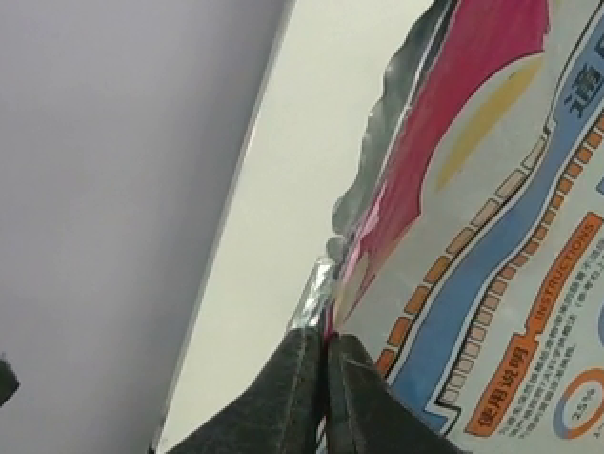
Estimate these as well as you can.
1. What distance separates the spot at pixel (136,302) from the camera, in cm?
65.1
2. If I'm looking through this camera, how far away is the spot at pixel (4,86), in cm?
52.6
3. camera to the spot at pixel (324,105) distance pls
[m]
0.564
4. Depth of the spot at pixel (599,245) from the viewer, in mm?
183
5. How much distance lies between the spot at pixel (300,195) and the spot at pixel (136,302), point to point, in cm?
18.7
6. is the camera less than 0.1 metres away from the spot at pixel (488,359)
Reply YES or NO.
NO.
